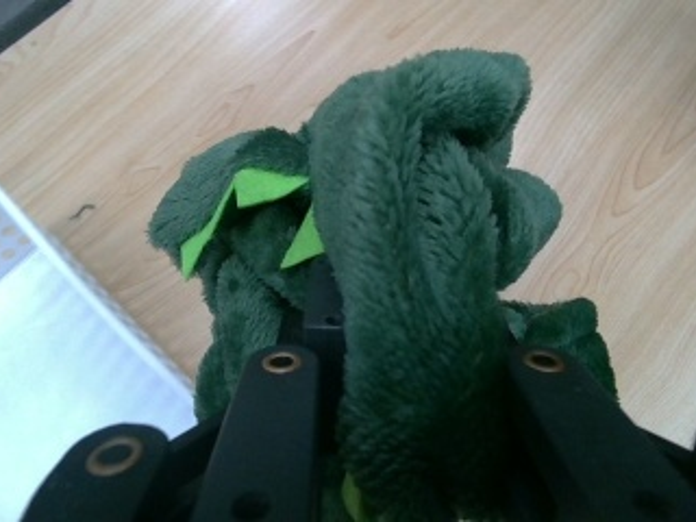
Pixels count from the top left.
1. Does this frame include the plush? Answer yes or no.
yes
